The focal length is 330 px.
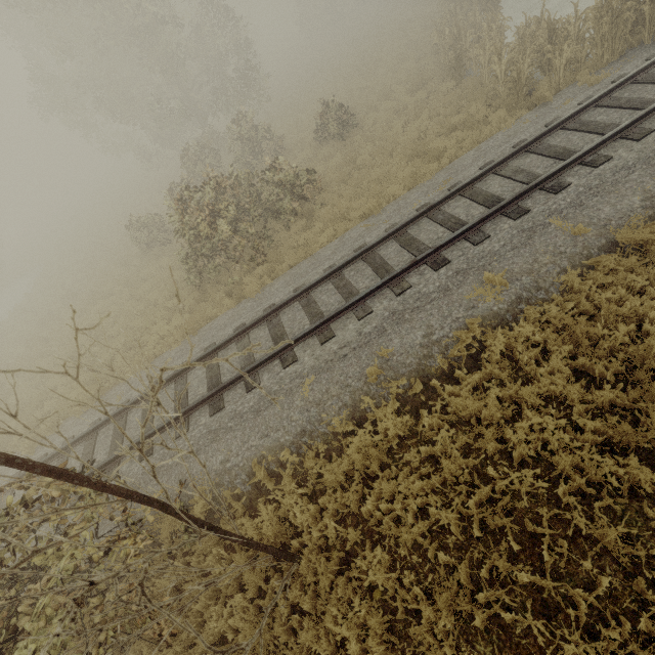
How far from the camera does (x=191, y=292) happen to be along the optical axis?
13172 mm

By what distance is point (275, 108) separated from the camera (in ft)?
91.1

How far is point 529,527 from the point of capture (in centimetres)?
446

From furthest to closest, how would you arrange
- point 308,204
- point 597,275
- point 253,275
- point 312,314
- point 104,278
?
point 104,278 > point 308,204 > point 253,275 > point 312,314 > point 597,275

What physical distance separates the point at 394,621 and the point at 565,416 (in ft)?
13.1

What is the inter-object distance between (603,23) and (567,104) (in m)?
2.46

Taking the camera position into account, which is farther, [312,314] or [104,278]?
[104,278]

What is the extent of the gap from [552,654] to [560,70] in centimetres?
1447

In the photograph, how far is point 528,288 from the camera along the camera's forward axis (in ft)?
21.0

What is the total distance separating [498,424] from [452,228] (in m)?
4.73

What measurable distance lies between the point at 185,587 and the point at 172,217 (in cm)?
974

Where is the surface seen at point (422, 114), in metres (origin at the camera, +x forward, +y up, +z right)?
(13.87, 9.04, 4.01)

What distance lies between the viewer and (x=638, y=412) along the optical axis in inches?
190

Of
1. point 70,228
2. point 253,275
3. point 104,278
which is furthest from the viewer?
point 70,228

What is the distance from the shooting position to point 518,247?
703cm

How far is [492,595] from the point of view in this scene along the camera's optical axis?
423 cm

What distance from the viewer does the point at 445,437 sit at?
5625 millimetres

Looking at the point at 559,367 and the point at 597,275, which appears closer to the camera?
the point at 559,367

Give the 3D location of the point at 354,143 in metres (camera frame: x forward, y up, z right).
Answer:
(15.30, 8.58, 1.27)

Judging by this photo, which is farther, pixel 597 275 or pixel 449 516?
pixel 597 275
